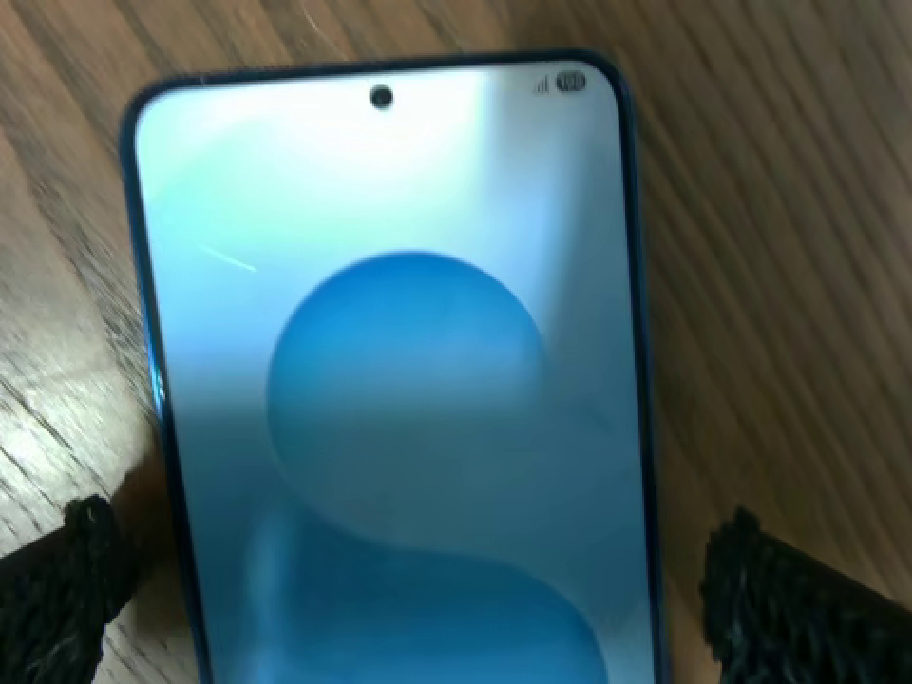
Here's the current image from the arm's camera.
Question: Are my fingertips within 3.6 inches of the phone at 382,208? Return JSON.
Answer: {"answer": true}

